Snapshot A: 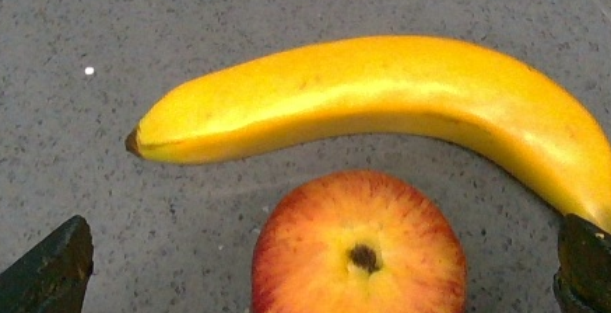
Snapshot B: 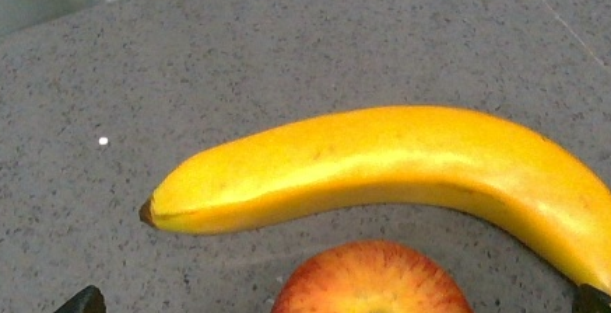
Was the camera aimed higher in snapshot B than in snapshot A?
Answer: Yes
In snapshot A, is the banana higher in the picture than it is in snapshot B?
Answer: Yes
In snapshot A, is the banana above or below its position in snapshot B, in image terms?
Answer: Above
